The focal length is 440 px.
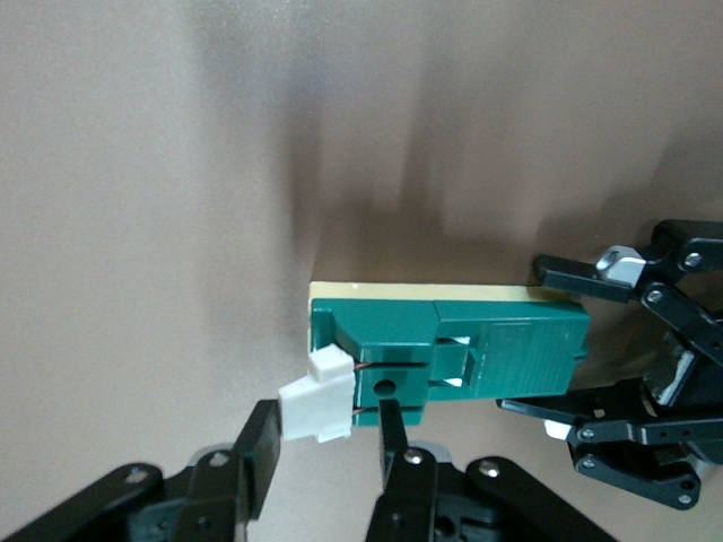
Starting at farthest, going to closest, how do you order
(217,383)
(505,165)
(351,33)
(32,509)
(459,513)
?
(32,509), (217,383), (505,165), (351,33), (459,513)

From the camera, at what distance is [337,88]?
0.536 feet

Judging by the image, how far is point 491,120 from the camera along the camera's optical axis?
0.173 metres

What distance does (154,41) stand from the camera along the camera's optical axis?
0.152 metres

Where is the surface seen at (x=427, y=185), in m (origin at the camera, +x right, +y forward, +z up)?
(0.026, 0.182, 0.036)

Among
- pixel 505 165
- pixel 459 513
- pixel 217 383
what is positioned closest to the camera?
pixel 459 513

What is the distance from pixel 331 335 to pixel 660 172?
158 millimetres

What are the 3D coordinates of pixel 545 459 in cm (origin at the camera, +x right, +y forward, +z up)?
(10.9, 26.1, -11.2)

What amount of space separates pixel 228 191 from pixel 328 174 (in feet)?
0.134

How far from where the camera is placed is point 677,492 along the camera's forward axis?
0.691 ft

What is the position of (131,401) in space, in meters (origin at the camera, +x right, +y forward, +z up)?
(-0.117, 0.218, -0.065)

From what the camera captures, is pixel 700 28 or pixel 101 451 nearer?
pixel 700 28

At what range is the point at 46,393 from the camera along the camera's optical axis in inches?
8.36

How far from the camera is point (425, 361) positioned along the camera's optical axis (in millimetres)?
164

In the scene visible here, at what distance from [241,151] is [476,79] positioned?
0.095 meters

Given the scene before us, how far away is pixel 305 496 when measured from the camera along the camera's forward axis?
0.258 metres

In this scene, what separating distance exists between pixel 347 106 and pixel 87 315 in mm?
147

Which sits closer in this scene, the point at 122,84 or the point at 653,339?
the point at 122,84

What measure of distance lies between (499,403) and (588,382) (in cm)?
6.1

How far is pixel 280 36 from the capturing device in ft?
0.507

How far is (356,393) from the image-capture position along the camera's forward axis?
166 mm

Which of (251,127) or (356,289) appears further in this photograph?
(356,289)

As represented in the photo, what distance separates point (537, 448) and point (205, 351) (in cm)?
19.6
